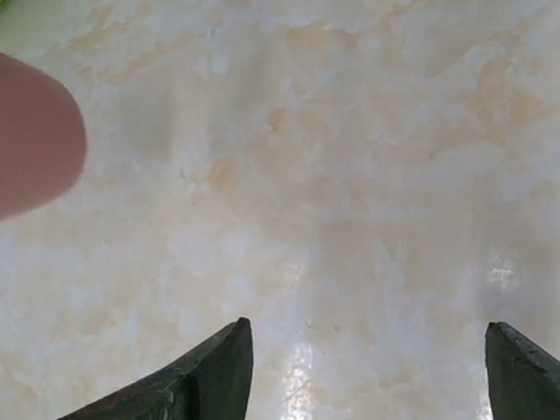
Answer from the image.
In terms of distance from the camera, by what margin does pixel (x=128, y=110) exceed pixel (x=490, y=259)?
About 134mm.
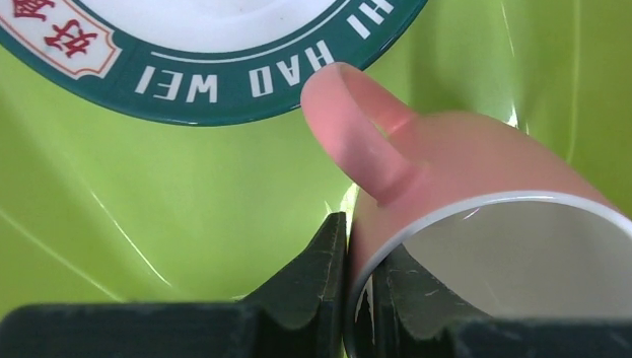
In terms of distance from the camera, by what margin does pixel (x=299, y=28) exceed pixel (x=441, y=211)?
About 72mm.
